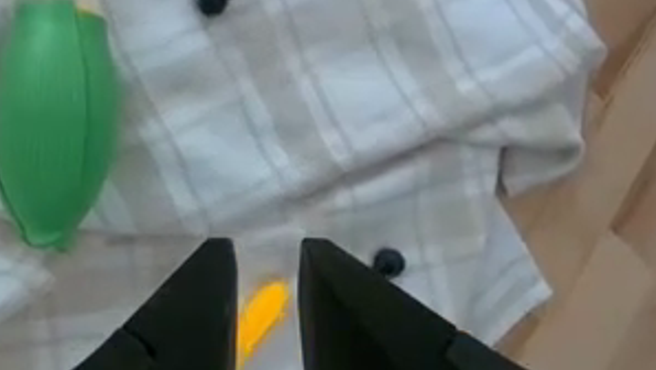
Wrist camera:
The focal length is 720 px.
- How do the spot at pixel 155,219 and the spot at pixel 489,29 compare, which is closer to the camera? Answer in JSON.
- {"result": "spot at pixel 155,219"}
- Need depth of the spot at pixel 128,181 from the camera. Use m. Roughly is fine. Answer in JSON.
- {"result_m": 0.28}
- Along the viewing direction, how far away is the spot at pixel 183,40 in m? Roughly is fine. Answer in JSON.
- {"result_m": 0.29}
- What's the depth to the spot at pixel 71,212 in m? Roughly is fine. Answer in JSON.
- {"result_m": 0.24}
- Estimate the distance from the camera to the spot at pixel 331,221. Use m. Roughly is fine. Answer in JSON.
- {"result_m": 0.34}
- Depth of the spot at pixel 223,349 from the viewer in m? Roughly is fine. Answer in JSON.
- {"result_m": 0.07}
